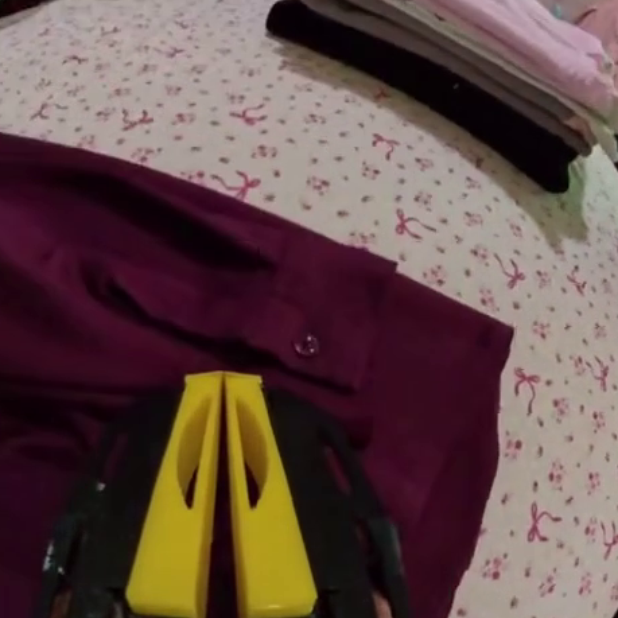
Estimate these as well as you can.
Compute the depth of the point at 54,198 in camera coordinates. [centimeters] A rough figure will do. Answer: It's 22 cm away.
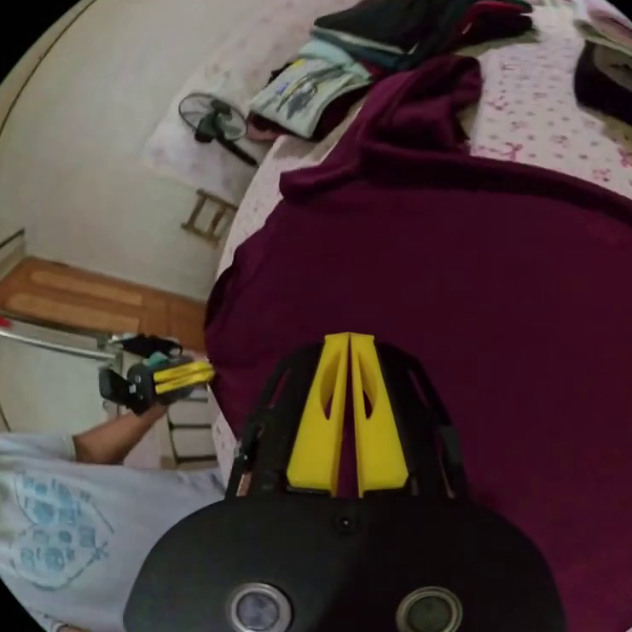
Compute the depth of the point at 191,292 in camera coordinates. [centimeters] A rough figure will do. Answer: It's 197 cm away.
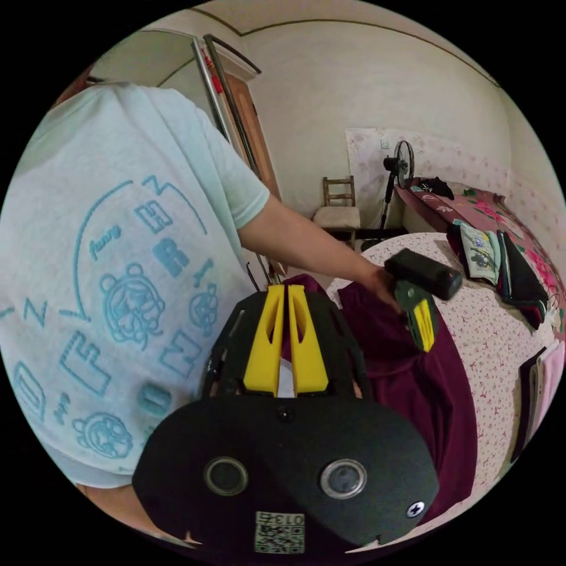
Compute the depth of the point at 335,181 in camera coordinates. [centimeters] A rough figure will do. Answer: It's 153 cm away.
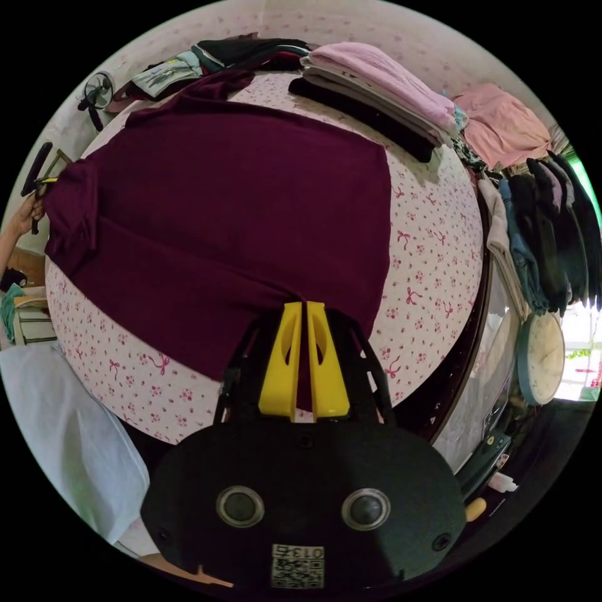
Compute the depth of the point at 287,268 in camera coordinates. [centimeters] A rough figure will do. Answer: It's 21 cm away.
